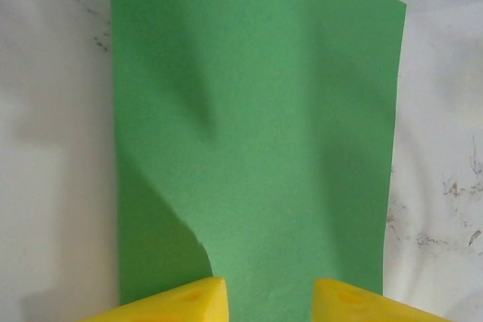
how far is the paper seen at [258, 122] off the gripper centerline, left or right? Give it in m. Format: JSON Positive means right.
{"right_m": -0.003}
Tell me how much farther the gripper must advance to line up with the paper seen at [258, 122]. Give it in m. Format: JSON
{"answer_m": 0.021}
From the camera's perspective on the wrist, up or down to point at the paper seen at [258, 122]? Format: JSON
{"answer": "up"}
